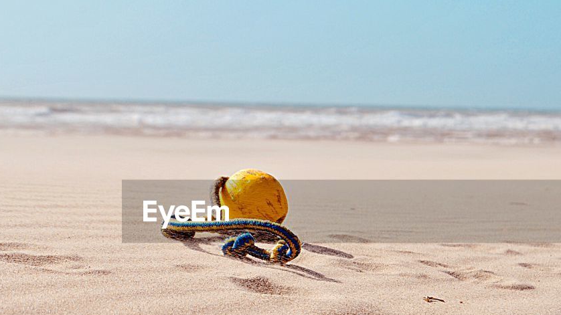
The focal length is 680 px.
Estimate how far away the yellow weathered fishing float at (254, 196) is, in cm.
292.0
